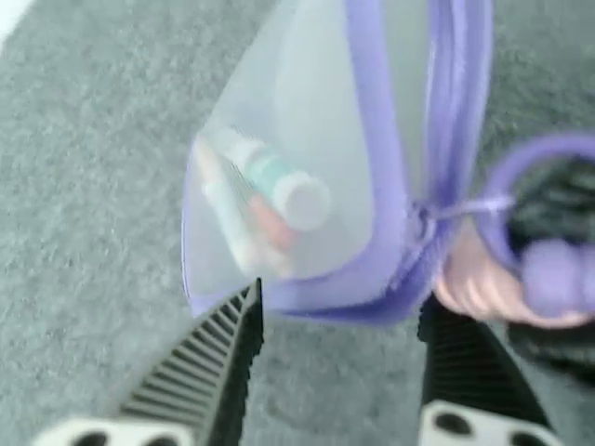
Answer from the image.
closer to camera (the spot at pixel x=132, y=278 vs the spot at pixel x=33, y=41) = The spot at pixel x=132, y=278.
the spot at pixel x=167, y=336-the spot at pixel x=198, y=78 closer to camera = The spot at pixel x=167, y=336.
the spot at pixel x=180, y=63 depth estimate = 13 inches.
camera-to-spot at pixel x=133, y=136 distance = 13 inches.
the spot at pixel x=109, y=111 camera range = 13 inches.
